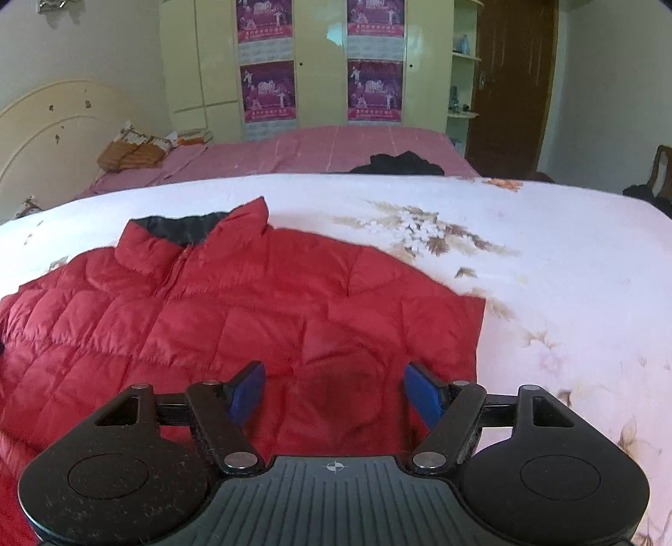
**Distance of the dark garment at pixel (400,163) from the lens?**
about 1012 millimetres

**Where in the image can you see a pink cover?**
(318,150)

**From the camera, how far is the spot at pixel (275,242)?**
about 302 millimetres

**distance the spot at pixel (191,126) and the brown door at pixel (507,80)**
about 2602 millimetres

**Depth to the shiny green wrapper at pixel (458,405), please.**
This image doesn't seem to have a shiny green wrapper in it.

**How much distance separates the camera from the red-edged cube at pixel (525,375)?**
I can't spot any red-edged cube.

